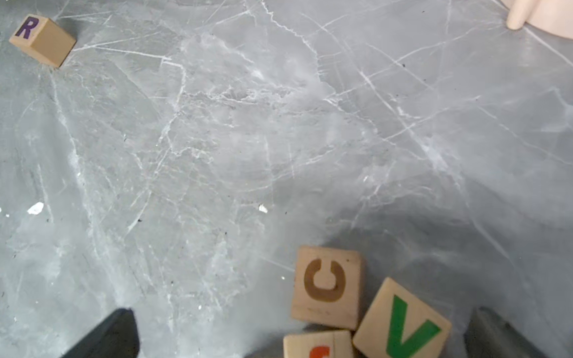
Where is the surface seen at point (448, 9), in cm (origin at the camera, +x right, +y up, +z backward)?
(10.9, 10.7, -21.3)

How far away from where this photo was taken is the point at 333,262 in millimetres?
160

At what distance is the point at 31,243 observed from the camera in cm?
24.9

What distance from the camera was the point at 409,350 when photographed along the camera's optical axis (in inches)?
5.60

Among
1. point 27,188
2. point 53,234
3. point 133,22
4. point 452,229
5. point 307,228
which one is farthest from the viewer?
point 133,22

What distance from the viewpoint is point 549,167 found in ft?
0.57

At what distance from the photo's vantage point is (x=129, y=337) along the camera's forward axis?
9.9cm

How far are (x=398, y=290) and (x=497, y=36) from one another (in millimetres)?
160

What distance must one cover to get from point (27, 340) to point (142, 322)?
0.269ft

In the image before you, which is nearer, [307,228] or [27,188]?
[307,228]

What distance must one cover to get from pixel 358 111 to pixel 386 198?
0.06 meters

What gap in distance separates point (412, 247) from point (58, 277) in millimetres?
226

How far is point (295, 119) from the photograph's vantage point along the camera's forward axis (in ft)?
0.72

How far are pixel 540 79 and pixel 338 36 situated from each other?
0.406 feet

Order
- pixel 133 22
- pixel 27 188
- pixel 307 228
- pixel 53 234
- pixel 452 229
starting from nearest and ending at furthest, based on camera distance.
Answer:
pixel 452 229
pixel 307 228
pixel 53 234
pixel 27 188
pixel 133 22

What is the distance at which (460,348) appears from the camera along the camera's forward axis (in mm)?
164

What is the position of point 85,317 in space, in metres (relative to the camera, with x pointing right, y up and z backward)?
(-0.124, -0.078, -0.220)

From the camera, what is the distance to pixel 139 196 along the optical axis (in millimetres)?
235

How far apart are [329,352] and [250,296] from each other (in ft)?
0.20

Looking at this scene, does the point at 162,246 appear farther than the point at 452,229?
Yes

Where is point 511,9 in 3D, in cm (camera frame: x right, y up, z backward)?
(13.3, 9.3, -18.7)

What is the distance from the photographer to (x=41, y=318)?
22.8 centimetres

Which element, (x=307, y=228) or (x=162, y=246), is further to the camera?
(x=162, y=246)
